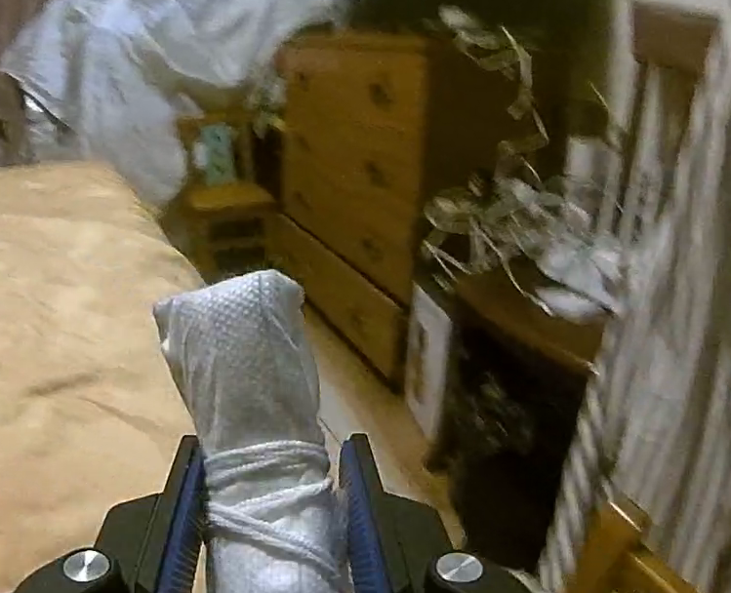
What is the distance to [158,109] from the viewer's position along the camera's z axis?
1.907 meters

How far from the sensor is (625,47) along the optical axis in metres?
1.133

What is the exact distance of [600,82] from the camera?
1.213 metres

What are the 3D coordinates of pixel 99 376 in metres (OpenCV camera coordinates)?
(-0.238, 0.074, 0.498)

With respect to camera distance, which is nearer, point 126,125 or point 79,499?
point 79,499

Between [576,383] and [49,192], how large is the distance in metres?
1.053

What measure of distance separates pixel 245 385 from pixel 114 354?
471mm

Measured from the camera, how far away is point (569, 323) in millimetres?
866

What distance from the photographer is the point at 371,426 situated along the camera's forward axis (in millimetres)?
1329

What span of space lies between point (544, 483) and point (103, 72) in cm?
184.2

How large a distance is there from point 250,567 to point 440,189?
3.812ft

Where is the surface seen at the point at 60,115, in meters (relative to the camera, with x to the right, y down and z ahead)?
(-1.122, -0.689, 1.955)

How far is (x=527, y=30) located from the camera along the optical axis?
3.706 ft

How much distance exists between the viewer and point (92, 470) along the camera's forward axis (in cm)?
38.6

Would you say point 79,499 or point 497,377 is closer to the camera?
point 79,499

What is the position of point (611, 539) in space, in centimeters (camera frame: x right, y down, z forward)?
(16.1, 15.2, 33.7)

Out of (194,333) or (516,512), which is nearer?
(194,333)

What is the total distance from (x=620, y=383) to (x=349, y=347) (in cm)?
100.1

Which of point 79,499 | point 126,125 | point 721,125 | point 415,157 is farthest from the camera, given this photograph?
point 126,125

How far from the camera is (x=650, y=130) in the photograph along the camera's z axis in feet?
3.536

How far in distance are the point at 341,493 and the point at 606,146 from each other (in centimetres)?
120.0

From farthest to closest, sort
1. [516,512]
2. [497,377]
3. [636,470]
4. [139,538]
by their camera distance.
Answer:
[497,377]
[516,512]
[636,470]
[139,538]

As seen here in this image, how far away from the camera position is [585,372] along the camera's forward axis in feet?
2.501
